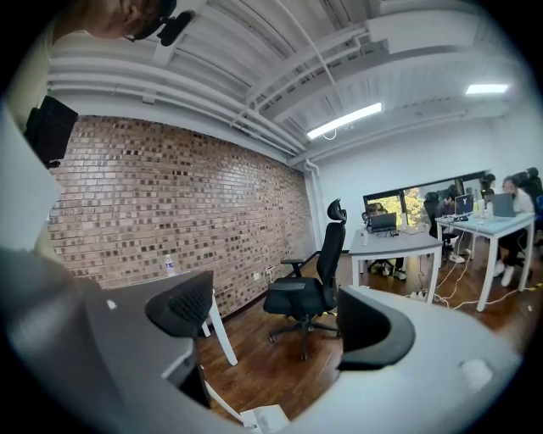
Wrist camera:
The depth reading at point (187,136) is one hundred twenty-three centimetres.
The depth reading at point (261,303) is one hundred fifty-seven centimetres.
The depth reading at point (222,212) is one hundred forty-nine centimetres.
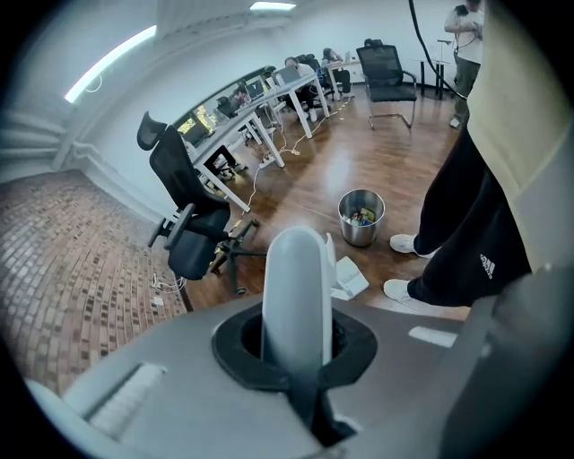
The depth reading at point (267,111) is two hundred twenty-six centimetres.
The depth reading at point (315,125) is one hundred eighty-seven centimetres.
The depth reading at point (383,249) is seventy-five centimetres.
